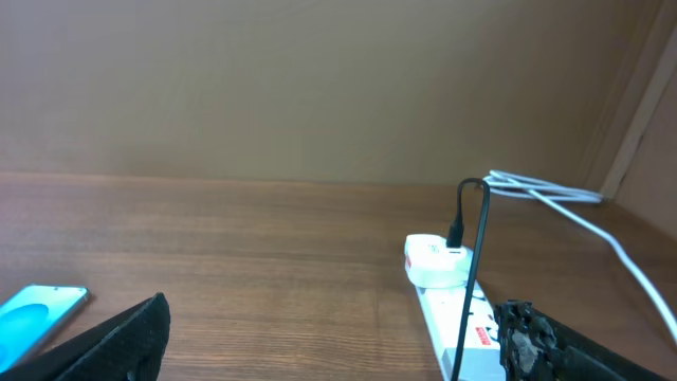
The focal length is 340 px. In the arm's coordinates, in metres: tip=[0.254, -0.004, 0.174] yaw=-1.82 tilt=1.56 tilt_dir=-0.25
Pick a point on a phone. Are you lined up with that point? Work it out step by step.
Phone: pixel (40, 307)
Spot straight below the gripper: below the picture
Error right in the picture ≈ -0.269 m
Error up in the picture ≈ 0.172 m
Picture right, in the arm's axes = (cos(yaw), sin(yaw)) = (cos(-1.82), sin(-1.82)) = (-0.247, -0.969)
Picture up, in the arm's axes = (-sin(yaw), cos(yaw)) = (0.969, -0.247)
Move = error right × picture right + error up × picture up = -0.269 × (-0.247, -0.969) + 0.172 × (0.969, -0.247) = (0.233, 0.218) m
Goal = tip + move = (0.254, -0.004) + (0.233, 0.218) = (0.487, 0.214) m
Length of the move = √(0.233² + 0.218²) = 0.319 m
Lined up (within 0.02 m)? 0.319 ≥ 0.02, so no
